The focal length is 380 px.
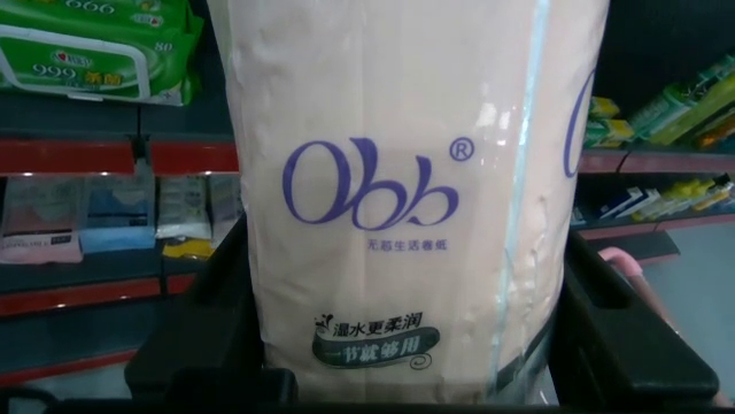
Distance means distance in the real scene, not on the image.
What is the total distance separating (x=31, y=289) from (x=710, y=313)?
2.829 meters

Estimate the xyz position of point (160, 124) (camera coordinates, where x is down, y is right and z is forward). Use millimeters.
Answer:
(-92, -225, 421)

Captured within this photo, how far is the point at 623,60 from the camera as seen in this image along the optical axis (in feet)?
3.348

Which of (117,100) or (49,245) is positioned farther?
(49,245)

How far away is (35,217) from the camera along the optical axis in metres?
0.674

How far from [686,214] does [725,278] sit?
1189 millimetres

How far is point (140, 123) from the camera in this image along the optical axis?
41.5 centimetres

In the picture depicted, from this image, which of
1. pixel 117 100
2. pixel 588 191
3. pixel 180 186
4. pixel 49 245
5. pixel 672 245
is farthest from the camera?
pixel 672 245

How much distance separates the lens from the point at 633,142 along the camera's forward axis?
2.573 ft

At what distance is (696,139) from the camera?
35.07 inches

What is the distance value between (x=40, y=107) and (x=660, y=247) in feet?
7.754

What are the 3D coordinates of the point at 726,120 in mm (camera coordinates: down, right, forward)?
(-204, 849, 865)

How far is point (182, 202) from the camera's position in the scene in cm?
78.1

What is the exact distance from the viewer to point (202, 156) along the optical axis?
0.434 m

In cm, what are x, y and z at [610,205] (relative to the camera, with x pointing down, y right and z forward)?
(-0.8, 81.4, 122.0)

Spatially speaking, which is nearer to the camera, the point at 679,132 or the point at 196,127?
the point at 196,127

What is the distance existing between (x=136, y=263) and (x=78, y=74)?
46.5 cm

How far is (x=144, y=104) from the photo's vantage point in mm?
427

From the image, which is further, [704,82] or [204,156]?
[704,82]

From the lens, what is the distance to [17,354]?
91.1 centimetres

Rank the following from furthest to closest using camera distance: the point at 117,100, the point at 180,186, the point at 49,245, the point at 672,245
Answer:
1. the point at 672,245
2. the point at 180,186
3. the point at 49,245
4. the point at 117,100

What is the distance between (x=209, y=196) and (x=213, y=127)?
0.418 metres

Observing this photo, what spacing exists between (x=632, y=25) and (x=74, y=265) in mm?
1339
